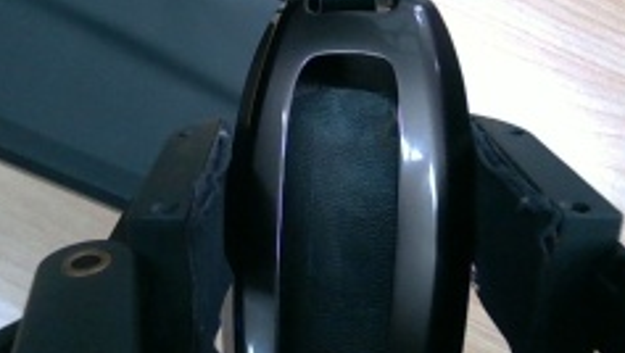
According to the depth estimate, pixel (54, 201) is 13.0 inches from the camera.
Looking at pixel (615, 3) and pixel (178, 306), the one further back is pixel (615, 3).
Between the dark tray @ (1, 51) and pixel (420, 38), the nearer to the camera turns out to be pixel (420, 38).
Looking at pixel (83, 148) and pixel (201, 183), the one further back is pixel (83, 148).
